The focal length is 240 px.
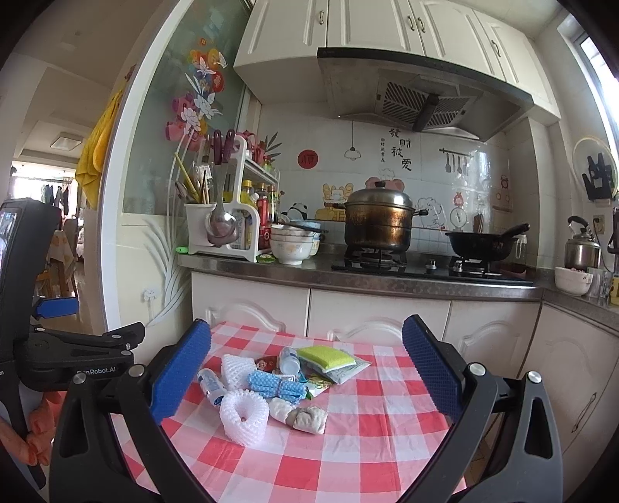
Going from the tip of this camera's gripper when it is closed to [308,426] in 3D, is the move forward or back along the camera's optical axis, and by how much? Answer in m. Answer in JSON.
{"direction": "forward", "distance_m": 0.160}

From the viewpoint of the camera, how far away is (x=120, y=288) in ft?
1.700

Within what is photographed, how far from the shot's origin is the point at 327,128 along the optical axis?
111.6 centimetres

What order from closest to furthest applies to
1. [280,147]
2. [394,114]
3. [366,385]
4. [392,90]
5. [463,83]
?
[366,385] → [463,83] → [392,90] → [394,114] → [280,147]

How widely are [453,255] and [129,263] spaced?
1.363m

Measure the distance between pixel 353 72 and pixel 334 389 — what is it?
1005 mm

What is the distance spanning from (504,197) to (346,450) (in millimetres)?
1389

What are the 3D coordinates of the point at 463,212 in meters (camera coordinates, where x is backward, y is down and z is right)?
(-1.016, -0.208, 0.812)

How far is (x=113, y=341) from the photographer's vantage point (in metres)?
0.108

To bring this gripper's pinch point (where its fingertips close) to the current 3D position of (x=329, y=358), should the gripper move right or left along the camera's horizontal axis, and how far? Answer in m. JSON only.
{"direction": "right", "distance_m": 0.046}

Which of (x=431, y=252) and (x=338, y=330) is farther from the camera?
(x=431, y=252)

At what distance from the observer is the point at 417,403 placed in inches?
14.00

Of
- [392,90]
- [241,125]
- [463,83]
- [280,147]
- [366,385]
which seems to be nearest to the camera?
[366,385]

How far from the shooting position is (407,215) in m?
0.769

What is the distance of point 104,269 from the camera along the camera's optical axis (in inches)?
16.99

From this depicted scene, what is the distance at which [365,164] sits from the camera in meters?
1.099

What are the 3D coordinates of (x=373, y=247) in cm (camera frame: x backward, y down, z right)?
(-77.2, -1.7, 22.4)

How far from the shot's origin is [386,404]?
0.366 metres

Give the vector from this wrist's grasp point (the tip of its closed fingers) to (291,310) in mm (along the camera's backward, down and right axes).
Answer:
(-540, 130, -45)

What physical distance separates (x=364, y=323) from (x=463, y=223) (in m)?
0.831

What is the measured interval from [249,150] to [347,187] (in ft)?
1.858

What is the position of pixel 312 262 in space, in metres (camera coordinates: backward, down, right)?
(-0.755, 0.031, 0.018)

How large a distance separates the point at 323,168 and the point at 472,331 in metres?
0.972

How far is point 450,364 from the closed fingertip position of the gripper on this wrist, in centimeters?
8.0

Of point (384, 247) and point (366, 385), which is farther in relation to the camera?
point (384, 247)

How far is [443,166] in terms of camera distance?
101.8 cm
